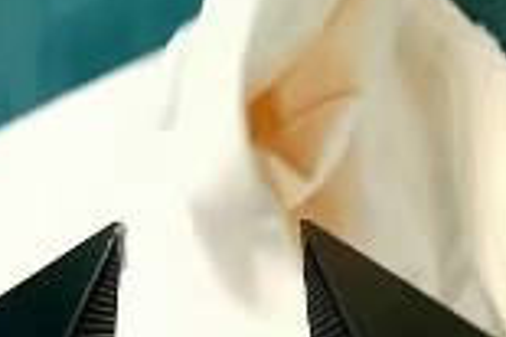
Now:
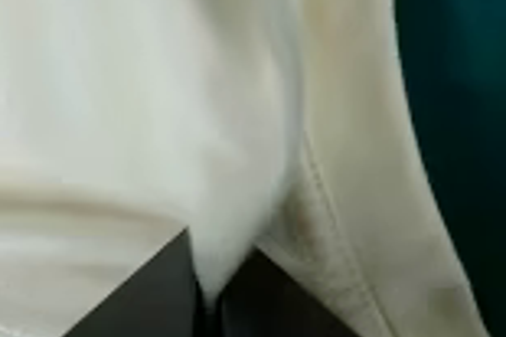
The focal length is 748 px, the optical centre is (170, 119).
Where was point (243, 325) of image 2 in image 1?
on the gripper
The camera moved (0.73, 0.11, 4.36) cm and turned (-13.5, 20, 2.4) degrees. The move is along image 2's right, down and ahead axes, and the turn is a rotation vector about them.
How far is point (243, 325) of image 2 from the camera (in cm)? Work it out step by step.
Same point in image 1: it moves with the camera, so can't triangulate
Depth: about 13.7 cm
